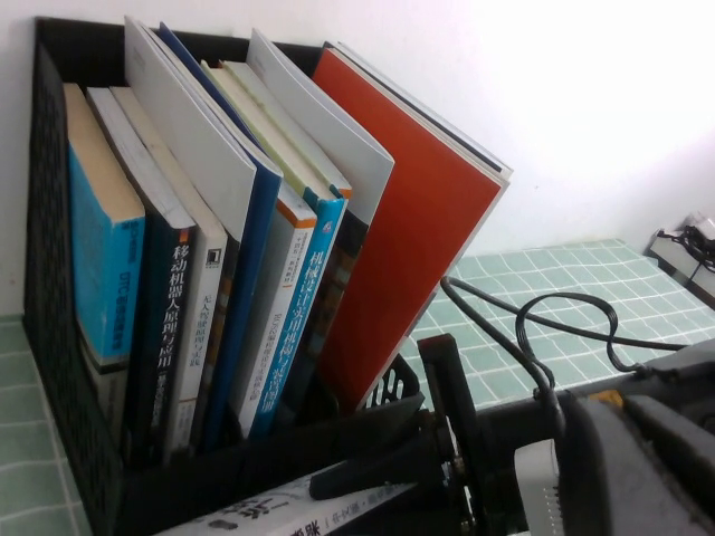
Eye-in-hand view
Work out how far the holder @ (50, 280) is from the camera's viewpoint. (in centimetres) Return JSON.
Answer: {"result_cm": 49.9}
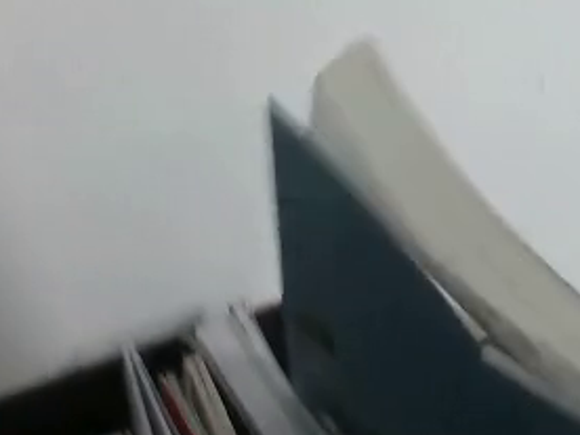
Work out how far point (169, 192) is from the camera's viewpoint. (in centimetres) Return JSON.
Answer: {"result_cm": 48.2}
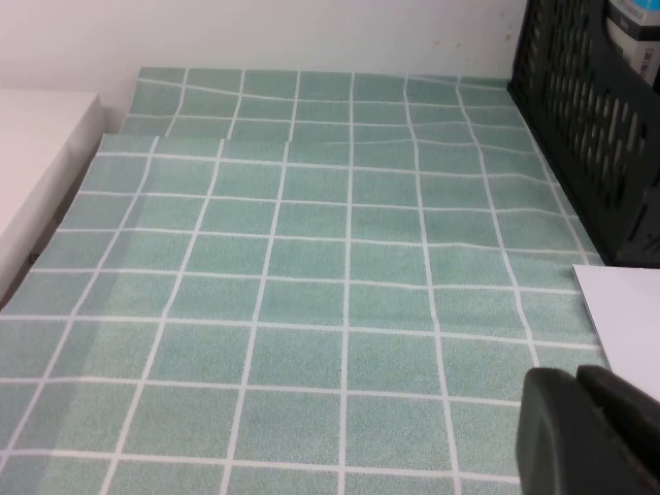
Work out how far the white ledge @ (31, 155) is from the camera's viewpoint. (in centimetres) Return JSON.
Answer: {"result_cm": 44.4}
